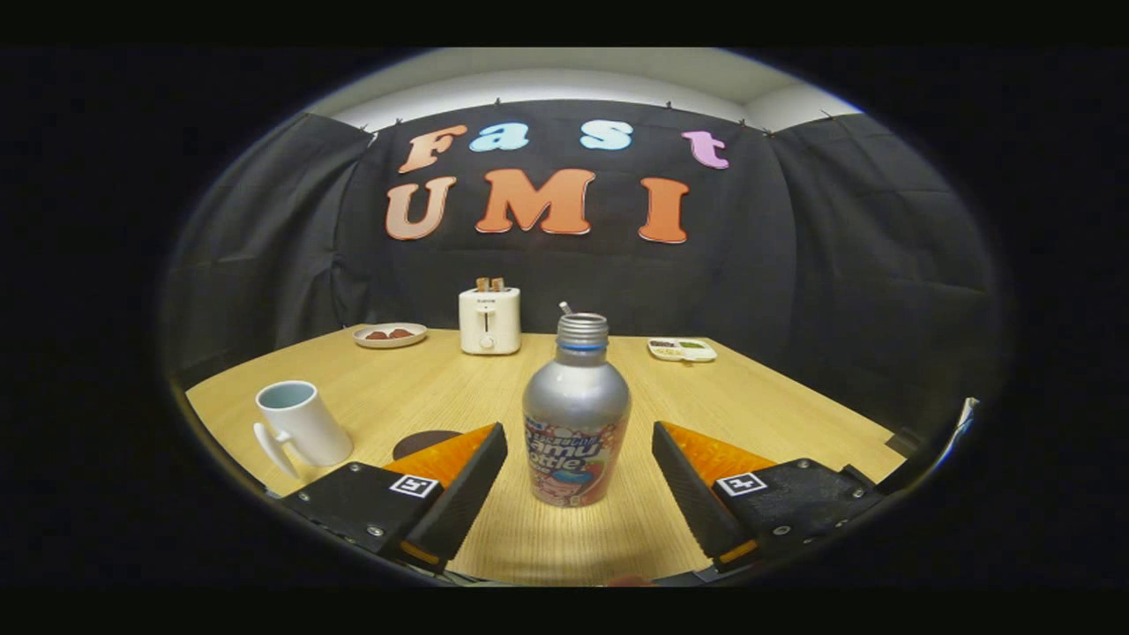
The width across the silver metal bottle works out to 0.070 metres.
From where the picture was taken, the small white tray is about 0.682 metres away.
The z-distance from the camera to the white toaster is 0.628 metres.
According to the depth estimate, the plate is 0.694 metres from the camera.
